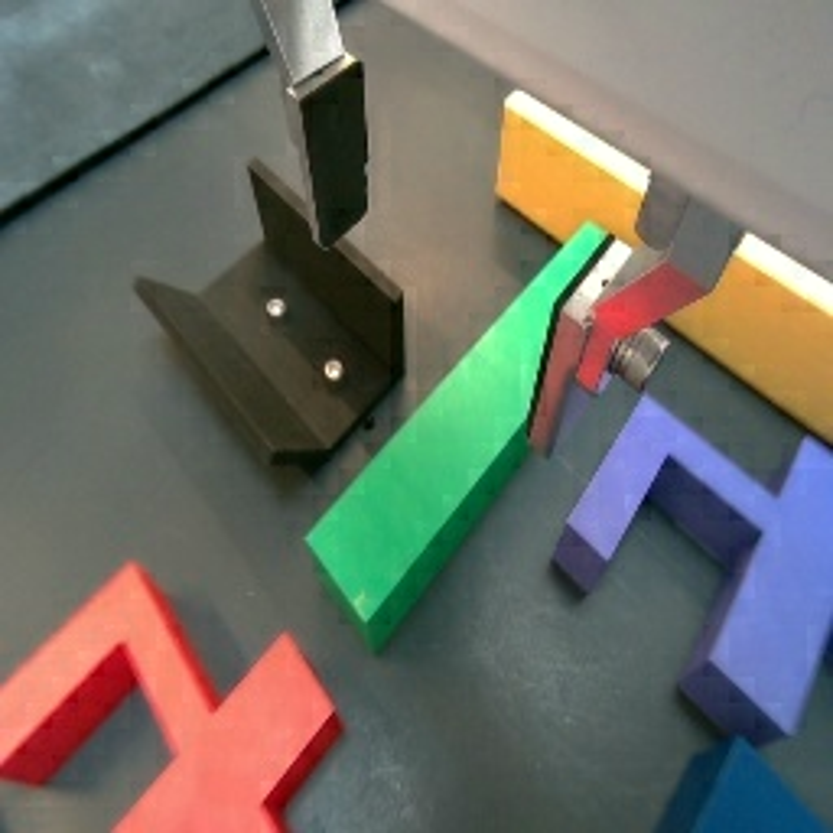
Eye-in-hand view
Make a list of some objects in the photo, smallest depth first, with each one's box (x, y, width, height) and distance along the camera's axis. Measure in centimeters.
- red plastic block: [0, 563, 342, 270]; 17.5 cm
- purple plastic block: [553, 397, 280, 348]; 18.4 cm
- green rectangular block: [306, 225, 302, 426]; 20.4 cm
- yellow rectangular block: [498, 91, 335, 352]; 24.5 cm
- black metal bracket: [137, 159, 266, 306]; 28.6 cm

